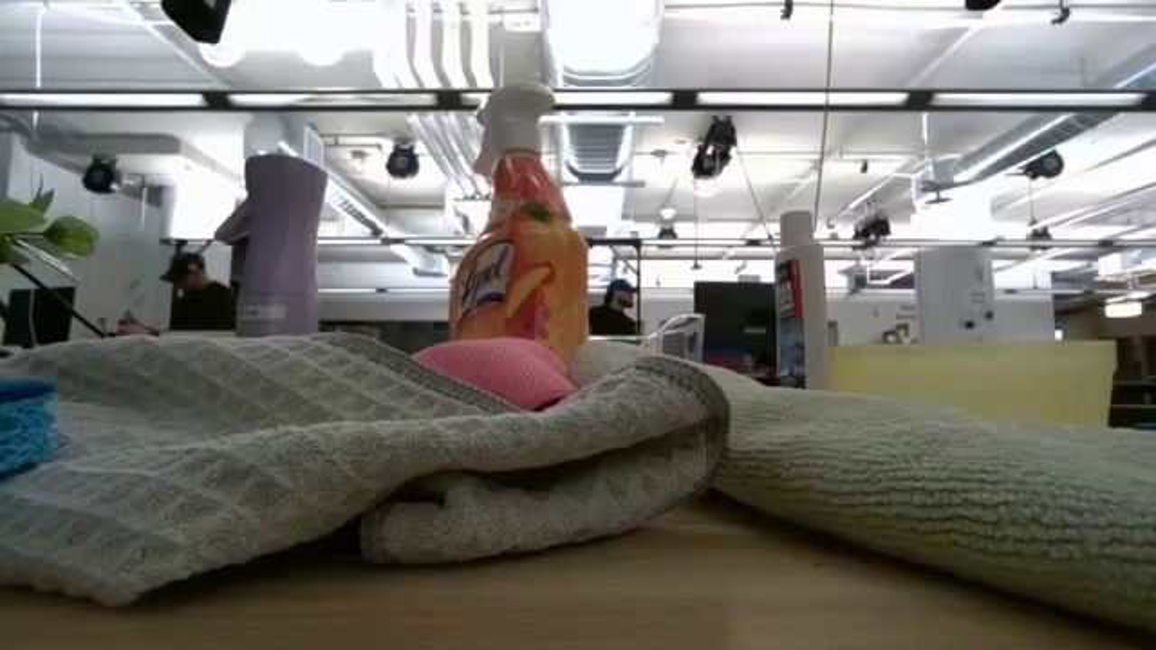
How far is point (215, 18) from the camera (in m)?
0.484
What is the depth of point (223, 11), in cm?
48.3
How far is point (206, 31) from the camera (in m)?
0.469
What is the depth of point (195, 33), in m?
0.472
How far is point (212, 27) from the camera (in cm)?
48.2
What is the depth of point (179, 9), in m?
0.450
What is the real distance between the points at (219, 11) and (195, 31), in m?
0.028
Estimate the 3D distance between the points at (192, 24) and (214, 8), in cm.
3.3
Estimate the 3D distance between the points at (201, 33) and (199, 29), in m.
0.006
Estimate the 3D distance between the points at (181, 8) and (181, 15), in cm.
1.8
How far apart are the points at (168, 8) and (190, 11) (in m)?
0.023
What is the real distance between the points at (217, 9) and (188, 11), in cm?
2.1
